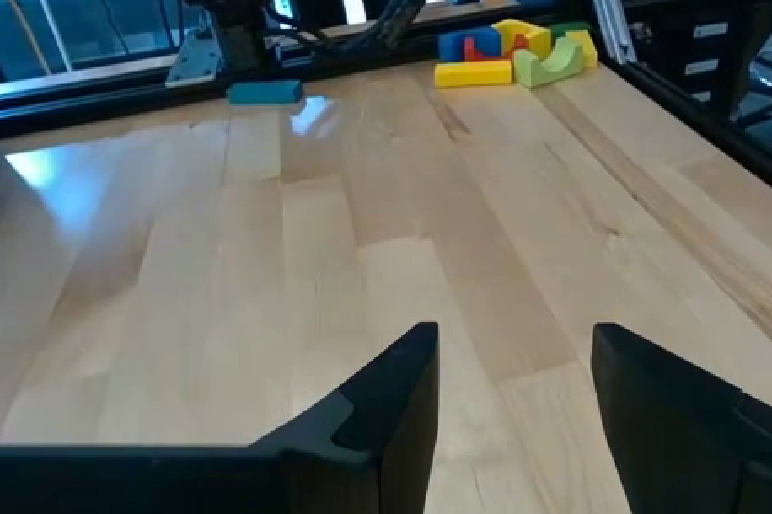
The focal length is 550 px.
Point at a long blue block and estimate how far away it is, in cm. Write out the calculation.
Pixel: (267, 91)
Edge pixels: (228, 92), (302, 92)
Size in pixels = 302 − 228 = 74 px
Actual size ≈ 7.6 cm
Depth = focal length × actual size / size in pixels = 550 × 7.6 / 74 = 56.5 cm
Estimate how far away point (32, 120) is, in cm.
53.1
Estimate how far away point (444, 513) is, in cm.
21.8
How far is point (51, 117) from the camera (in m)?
0.534
